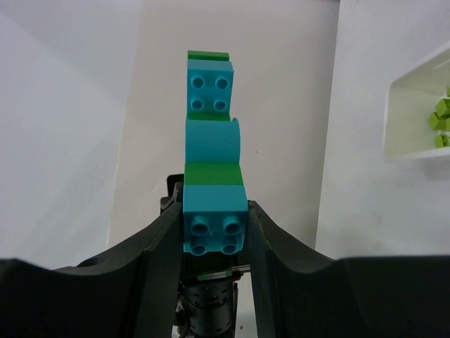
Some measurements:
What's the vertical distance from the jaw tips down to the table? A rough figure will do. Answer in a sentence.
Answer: I'd estimate 9 inches.
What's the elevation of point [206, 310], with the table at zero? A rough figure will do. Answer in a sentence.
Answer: Its height is 9 inches.
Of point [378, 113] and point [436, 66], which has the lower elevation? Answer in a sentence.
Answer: It's point [378, 113].
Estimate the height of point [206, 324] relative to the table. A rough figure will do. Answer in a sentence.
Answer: Its height is 9 inches.
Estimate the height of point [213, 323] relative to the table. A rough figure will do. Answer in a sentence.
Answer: Its height is 9 inches.
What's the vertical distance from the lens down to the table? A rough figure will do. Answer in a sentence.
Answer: It's 9 inches up.
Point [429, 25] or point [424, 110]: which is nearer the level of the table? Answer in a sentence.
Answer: It's point [429, 25].
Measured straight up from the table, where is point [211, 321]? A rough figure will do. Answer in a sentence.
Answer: It's 9 inches up.
